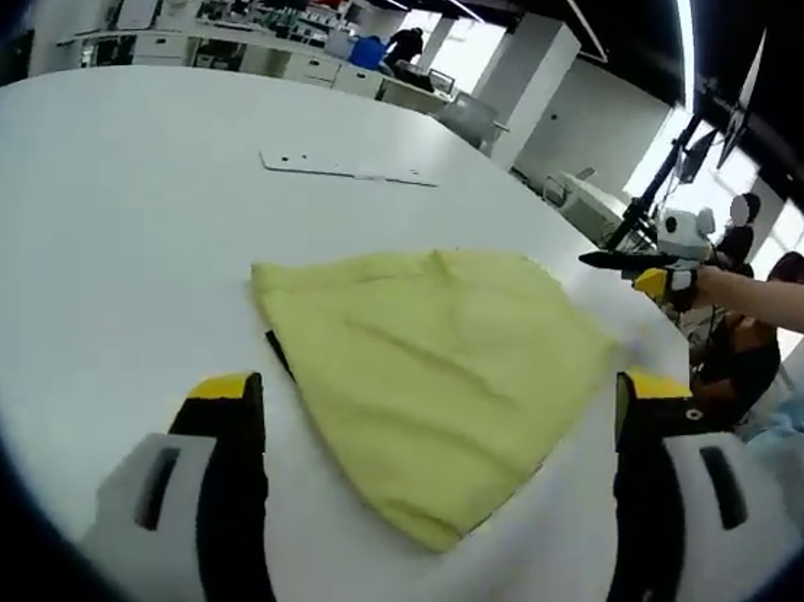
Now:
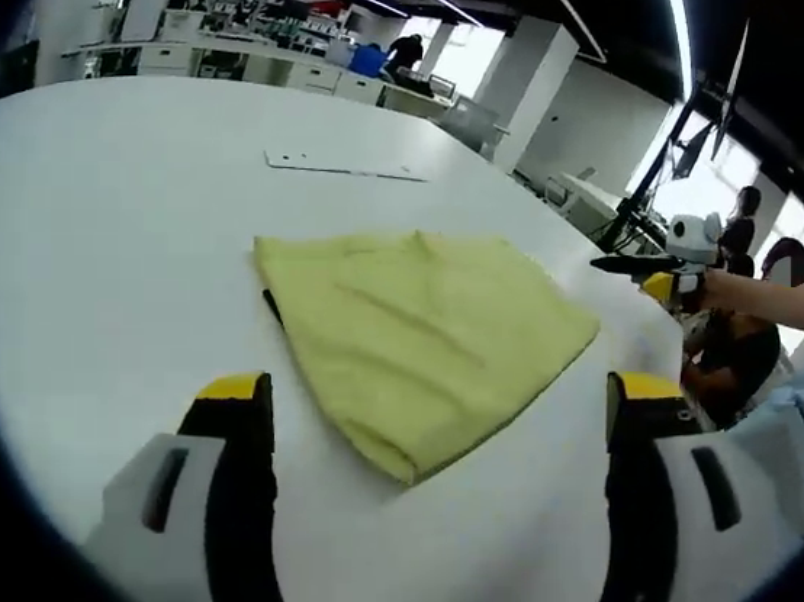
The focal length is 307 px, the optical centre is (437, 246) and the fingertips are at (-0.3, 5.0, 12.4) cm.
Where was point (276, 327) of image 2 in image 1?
[284, 374]
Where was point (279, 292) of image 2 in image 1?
[283, 333]
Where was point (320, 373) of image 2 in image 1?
[336, 432]
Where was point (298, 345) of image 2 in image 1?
[310, 399]
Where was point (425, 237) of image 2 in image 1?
[443, 256]
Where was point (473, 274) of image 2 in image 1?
[495, 299]
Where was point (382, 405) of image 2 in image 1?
[406, 468]
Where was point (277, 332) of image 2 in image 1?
[285, 379]
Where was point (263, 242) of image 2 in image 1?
[262, 271]
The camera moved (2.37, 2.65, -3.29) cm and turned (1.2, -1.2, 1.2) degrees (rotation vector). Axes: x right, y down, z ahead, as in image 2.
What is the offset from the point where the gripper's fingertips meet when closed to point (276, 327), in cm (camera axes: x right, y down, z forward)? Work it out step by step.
In image 1: (284, 374)
Lens distortion: too large to triangulate
Depth: about 18.3 cm
Right of the camera: about -11.0 cm
Down from the camera: about 5.5 cm
Offset = (right, down, depth) - fingertips = (-11.0, 5.5, 18.3) - (-0.3, 5.0, 12.4) = (-10.7, 0.5, 5.9) cm
Between the fingers? no
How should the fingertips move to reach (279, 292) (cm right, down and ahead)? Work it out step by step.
In image 1: (283, 333)
Lens distortion: too large to triangulate
Depth: about 19.9 cm
Right of the camera: about -11.4 cm
Down from the camera: about 3.4 cm
Offset = (right, down, depth) - fingertips = (-11.4, 3.4, 19.9) - (-0.3, 5.0, 12.4) = (-11.1, -1.6, 7.5) cm
Between the fingers? no
